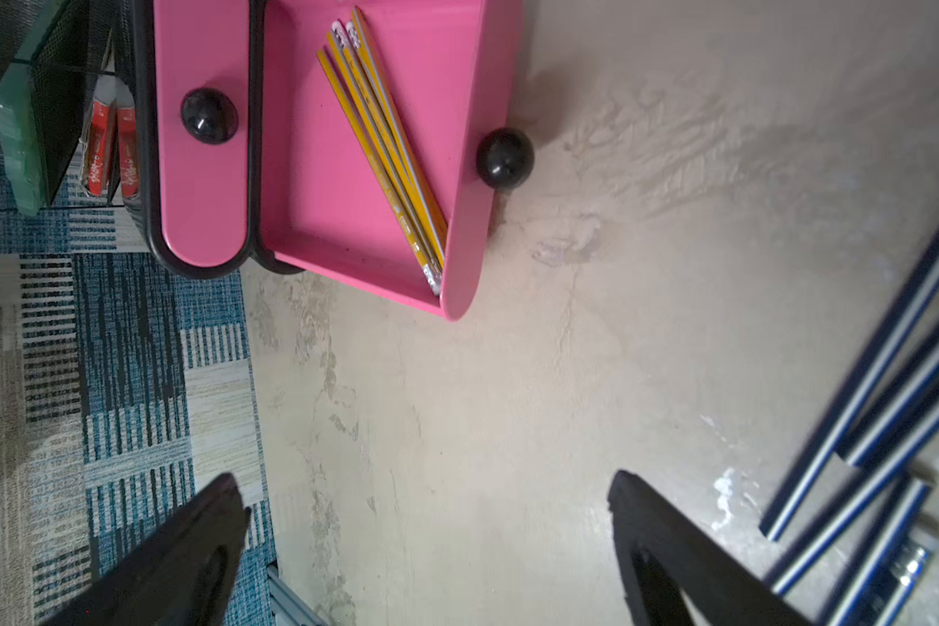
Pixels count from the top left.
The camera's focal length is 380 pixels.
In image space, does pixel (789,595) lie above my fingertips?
no

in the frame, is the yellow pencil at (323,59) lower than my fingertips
no

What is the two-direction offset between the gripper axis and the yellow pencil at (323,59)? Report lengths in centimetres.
left 7.6 cm, then up 9.7 cm

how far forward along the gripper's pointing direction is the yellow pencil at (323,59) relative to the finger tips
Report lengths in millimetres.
254 mm

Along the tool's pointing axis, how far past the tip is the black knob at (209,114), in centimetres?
18.1 cm

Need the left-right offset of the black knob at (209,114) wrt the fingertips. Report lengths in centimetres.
left 13.0 cm

